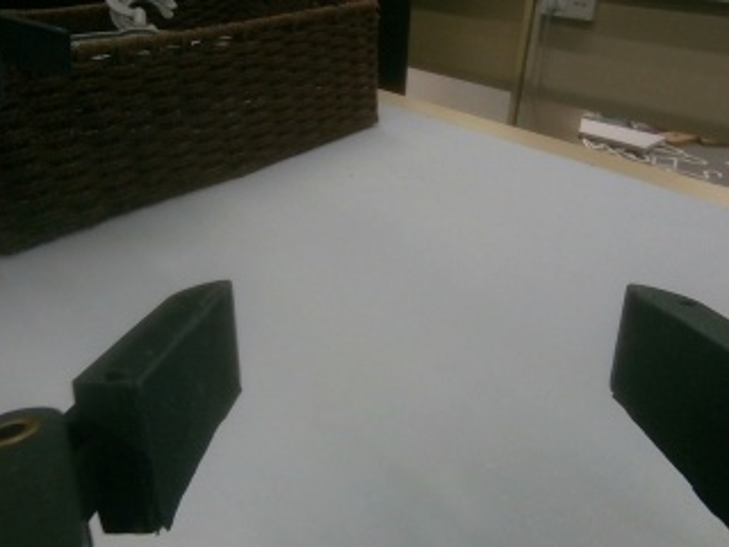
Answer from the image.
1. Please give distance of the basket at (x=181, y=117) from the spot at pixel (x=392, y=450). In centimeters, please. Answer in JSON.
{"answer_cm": 30.4}
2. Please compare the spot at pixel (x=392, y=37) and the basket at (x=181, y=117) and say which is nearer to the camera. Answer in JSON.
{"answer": "basket at (x=181, y=117)"}
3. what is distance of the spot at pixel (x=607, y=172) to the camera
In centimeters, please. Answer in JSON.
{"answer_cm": 44.8}
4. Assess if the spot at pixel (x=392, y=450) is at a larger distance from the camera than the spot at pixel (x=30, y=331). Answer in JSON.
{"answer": false}
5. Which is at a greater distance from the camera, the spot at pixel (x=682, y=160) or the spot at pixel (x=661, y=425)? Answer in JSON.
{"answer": "spot at pixel (x=682, y=160)"}
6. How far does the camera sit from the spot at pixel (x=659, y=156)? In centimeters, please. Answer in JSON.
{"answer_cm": 210.7}
